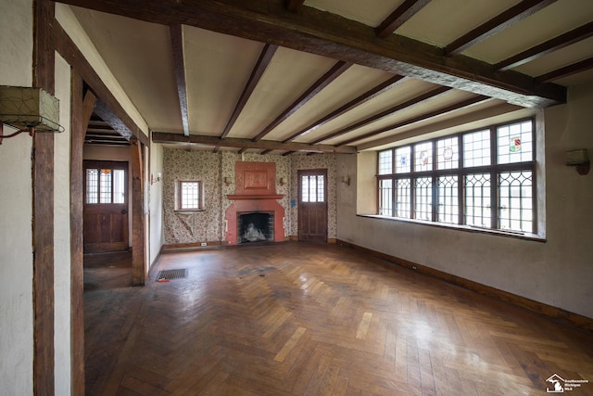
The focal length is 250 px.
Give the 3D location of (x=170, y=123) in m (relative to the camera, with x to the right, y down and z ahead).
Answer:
(-2.15, -1.27, 4.20)

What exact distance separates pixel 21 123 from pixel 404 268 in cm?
522

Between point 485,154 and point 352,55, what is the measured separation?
334 centimetres

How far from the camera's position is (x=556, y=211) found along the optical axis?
112 inches

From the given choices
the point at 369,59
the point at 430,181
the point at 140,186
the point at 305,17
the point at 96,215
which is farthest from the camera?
the point at 96,215

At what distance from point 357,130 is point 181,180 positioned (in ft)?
15.3

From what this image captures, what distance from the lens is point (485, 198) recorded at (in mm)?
3912

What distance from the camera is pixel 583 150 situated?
258cm

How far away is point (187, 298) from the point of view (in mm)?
3398

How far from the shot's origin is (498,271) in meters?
3.38

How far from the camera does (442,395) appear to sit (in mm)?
1766

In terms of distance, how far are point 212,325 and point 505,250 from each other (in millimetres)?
3848

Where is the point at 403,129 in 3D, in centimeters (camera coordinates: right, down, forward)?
(197, -126, 451)

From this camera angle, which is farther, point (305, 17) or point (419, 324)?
point (419, 324)

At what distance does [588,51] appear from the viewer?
2080mm

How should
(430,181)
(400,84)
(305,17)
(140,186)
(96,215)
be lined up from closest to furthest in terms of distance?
(305,17) < (400,84) < (140,186) < (430,181) < (96,215)

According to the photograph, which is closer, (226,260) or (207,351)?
(207,351)

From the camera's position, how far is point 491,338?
2.45 metres

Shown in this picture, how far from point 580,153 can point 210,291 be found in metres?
4.74

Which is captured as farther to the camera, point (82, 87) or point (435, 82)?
point (435, 82)

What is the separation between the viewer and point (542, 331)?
2.59 metres

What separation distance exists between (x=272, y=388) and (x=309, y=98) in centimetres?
281

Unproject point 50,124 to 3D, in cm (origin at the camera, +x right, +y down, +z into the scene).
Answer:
(-107, -32, 107)
